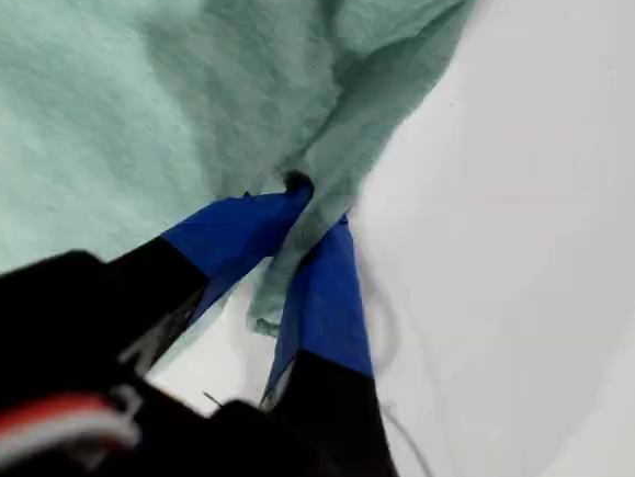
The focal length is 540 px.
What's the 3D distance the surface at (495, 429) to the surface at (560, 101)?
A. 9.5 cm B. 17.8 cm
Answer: B
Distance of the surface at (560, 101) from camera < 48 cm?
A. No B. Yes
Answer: B
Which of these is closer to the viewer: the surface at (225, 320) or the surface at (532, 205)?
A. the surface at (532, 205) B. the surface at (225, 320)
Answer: A
